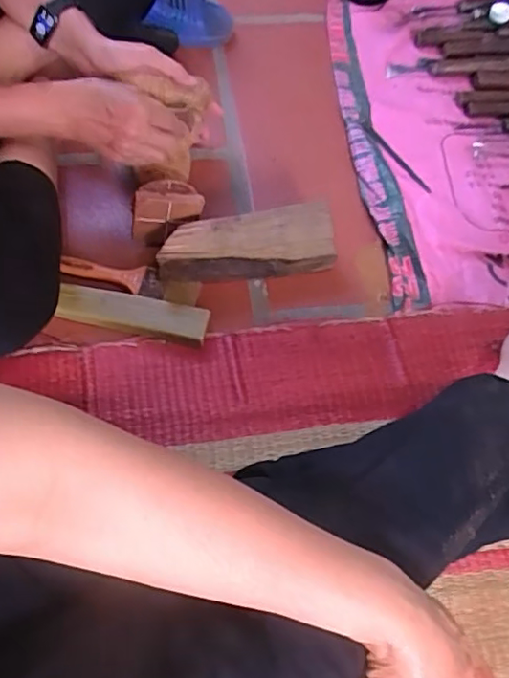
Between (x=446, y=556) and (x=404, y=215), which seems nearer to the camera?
(x=446, y=556)

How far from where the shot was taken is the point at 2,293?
0.65 metres

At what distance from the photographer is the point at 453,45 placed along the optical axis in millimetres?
863

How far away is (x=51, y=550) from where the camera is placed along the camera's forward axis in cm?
28.0

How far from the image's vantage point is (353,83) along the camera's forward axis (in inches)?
32.21

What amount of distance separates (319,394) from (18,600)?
1.127 feet

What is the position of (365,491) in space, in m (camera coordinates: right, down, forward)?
(0.077, 0.108, 0.408)

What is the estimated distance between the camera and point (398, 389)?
0.62 m

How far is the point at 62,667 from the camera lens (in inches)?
13.61

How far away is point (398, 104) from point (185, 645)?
72.7cm

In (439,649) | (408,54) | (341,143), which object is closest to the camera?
(439,649)

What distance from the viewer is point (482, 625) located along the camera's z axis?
1.691ft

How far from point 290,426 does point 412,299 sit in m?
0.21

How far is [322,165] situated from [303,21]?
0.27 m

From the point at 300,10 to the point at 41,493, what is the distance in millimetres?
873

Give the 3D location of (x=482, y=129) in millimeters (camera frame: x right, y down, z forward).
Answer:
(295, -270, 801)

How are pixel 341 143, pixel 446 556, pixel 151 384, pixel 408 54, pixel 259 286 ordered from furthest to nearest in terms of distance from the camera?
pixel 408 54 > pixel 341 143 > pixel 259 286 > pixel 151 384 > pixel 446 556

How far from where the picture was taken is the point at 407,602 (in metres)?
0.32

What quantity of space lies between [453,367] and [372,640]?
0.37 m

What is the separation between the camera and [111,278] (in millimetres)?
641

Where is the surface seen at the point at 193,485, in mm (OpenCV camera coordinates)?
(-31, 74, 289)

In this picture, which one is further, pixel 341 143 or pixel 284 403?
pixel 341 143

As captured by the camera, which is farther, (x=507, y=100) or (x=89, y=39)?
(x=507, y=100)
